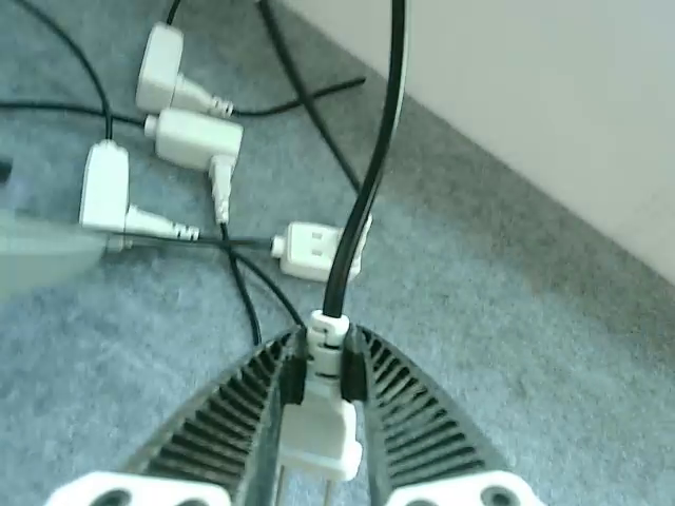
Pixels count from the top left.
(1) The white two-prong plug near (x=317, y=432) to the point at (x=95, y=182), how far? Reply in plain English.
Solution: Straight line: 18.7 cm.
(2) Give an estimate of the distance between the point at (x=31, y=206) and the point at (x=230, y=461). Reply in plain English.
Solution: They're about 23.7 cm apart.
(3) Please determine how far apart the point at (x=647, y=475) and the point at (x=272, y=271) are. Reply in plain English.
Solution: I'd say 31.5 cm.
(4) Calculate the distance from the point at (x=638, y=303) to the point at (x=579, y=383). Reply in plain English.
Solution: Somewhere around 12.5 cm.
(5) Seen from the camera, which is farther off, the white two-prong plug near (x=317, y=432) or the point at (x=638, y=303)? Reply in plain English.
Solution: The point at (x=638, y=303) is the farther one.
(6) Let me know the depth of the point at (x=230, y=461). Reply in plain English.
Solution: 8.3 cm, roughly.
